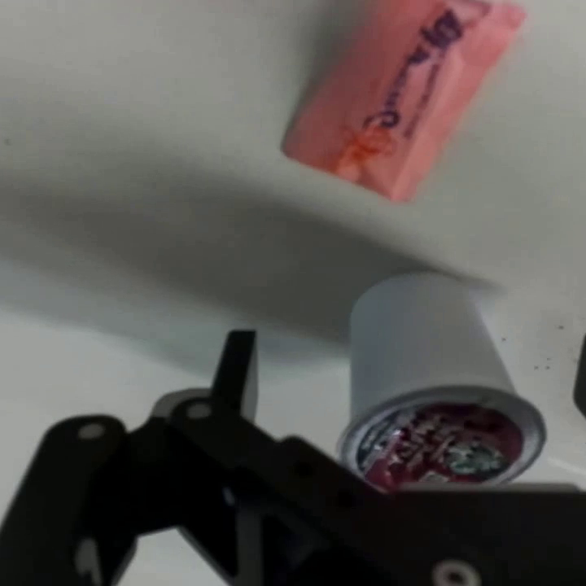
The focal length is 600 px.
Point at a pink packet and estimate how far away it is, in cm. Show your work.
Pixel: (405, 101)
Endpoints: (347, 44), (460, 118)
Apparent size = sqrt((460 - 347)**2 + (118 - 44)**2) = 135 px
Actual size ~ 2.8 cm
Distance = focal length * actual size / apparent size = 600 * 2.8 / 135 = 12.4 cm
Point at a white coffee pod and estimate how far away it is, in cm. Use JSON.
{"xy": [426, 346], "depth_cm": 14.1}
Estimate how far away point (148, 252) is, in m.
0.155
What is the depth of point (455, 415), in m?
0.135
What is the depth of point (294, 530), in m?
0.084
